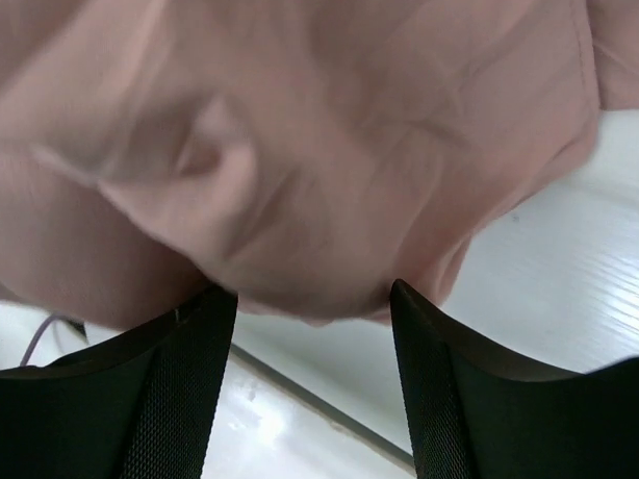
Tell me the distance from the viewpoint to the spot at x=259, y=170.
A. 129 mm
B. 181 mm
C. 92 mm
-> C.
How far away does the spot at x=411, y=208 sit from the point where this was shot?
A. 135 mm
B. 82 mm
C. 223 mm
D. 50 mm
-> A.
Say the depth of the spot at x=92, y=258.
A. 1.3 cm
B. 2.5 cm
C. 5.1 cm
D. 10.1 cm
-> D.
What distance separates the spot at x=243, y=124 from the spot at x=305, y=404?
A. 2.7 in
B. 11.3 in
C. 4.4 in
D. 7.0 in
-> B.
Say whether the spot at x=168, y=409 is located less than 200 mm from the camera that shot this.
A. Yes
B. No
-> A.
